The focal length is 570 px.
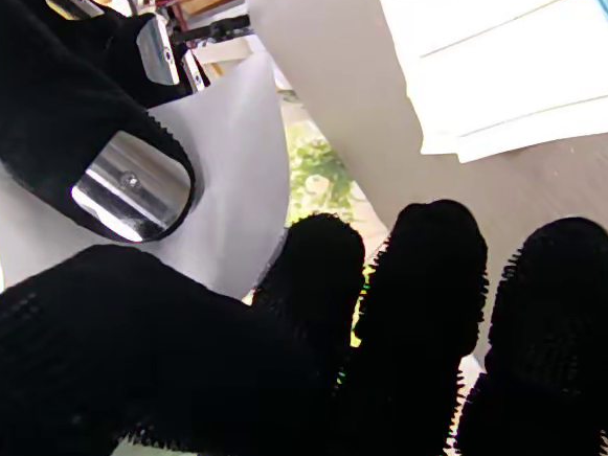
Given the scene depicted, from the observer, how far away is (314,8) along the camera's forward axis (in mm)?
621

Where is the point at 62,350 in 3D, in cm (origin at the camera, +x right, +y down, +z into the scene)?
(-2.8, 1.4, 6.5)

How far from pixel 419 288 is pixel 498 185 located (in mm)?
307

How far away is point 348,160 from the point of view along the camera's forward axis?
0.720 m

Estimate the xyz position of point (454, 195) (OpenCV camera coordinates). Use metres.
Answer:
(0.117, -0.025, 0.444)

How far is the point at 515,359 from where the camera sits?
0.082 m

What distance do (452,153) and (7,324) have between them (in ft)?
1.275

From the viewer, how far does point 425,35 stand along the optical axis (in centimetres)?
32.0

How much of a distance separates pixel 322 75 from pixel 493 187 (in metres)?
0.351

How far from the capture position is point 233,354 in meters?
0.076

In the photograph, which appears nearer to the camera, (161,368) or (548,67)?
(161,368)

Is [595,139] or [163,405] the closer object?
[163,405]

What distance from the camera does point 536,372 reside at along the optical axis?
8.0 cm

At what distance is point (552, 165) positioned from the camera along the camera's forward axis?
0.998ft

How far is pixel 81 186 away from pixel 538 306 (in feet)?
0.243

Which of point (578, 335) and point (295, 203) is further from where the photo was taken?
point (295, 203)

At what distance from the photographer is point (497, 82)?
30.6cm

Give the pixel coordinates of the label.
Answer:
(243, 156)
